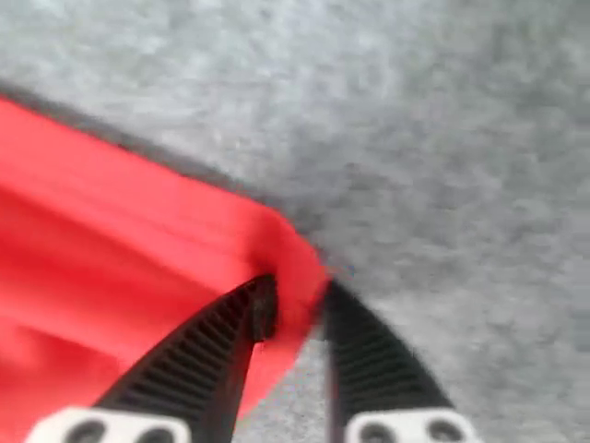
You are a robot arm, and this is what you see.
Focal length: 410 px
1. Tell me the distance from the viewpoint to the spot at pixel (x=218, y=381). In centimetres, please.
8.9 cm, roughly.
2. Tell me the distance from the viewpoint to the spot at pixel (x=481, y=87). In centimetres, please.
9.5 cm, roughly.
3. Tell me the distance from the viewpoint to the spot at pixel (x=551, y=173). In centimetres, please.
10.3 cm, roughly.
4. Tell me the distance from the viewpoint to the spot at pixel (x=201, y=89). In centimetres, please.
10.1 cm, roughly.
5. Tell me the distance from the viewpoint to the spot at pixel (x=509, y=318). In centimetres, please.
12.1 cm, roughly.
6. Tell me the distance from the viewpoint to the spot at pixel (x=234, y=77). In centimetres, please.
9.9 cm, roughly.
